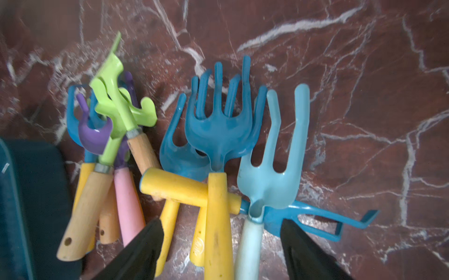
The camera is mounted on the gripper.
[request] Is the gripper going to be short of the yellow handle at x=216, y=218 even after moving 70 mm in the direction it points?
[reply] No.
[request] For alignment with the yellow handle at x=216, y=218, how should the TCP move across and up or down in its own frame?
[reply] 0.004 m left and 0.028 m down.
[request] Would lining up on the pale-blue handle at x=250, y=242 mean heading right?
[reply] Yes.
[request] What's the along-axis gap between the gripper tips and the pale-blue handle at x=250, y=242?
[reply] Approximately 0.023 m.
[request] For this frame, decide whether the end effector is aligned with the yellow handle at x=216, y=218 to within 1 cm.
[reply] No.
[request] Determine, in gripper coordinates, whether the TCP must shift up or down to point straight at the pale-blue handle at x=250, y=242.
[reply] Down.
